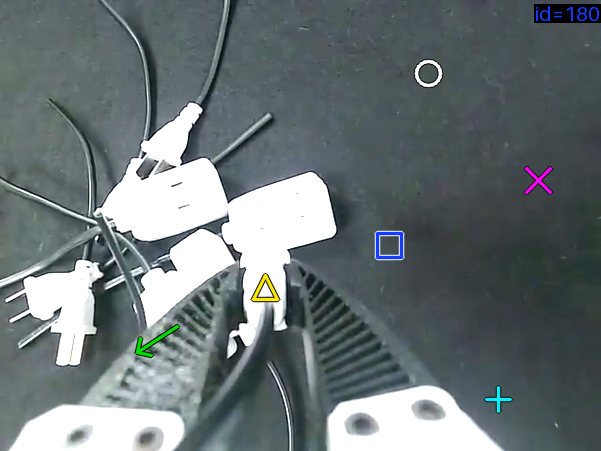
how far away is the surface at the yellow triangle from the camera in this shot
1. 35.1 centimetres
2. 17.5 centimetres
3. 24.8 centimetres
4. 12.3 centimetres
4
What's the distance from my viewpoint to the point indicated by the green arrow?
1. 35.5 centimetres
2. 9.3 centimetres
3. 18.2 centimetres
2
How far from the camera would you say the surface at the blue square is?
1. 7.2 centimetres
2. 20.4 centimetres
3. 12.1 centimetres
2
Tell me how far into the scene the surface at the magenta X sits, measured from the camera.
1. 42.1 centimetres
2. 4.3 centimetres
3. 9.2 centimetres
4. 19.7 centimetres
4
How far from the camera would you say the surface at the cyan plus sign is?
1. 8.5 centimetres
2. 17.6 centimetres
2
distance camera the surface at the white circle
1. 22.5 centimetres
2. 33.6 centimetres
1
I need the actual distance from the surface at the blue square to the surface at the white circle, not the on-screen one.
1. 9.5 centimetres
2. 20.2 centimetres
1
